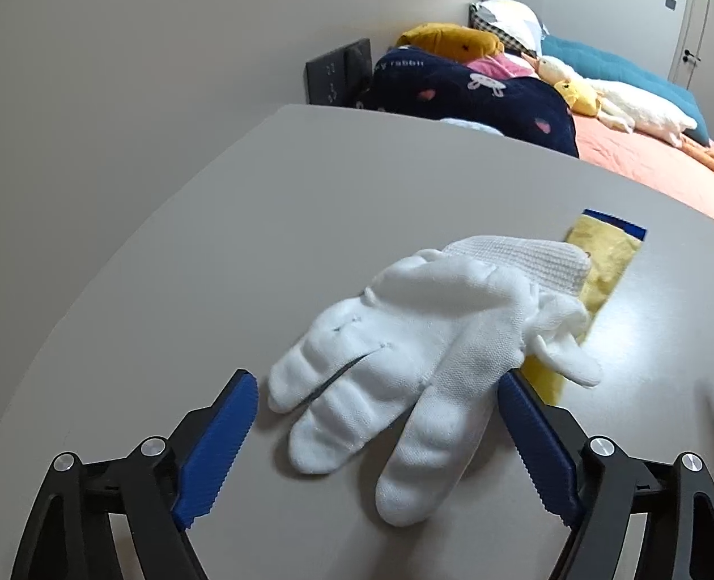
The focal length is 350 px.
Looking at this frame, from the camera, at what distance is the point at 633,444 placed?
0.370 feet

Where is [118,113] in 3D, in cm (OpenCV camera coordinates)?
(-16.6, -11.9, 17.5)

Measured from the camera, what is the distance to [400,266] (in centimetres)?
16.5

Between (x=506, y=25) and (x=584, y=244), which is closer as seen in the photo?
(x=584, y=244)

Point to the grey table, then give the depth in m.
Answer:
(264, 225), 0.217 m

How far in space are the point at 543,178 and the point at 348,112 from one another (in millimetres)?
201

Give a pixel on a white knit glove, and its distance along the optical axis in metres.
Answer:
(423, 338), 0.134 metres

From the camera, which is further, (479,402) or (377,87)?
(377,87)

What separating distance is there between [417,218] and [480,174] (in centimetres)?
7.7

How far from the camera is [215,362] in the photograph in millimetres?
157

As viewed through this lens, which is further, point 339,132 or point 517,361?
point 339,132

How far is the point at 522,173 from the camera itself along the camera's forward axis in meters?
0.246

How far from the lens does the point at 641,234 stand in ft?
0.554

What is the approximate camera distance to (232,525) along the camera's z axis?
4.30 inches

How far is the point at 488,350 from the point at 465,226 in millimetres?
112

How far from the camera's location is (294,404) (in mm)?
132

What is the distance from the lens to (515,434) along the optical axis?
0.303 feet

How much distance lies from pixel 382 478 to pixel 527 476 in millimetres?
61

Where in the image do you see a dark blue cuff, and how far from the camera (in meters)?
(617, 222), 0.180 meters

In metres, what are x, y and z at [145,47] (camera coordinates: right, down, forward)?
(-0.153, -0.169, 0.167)
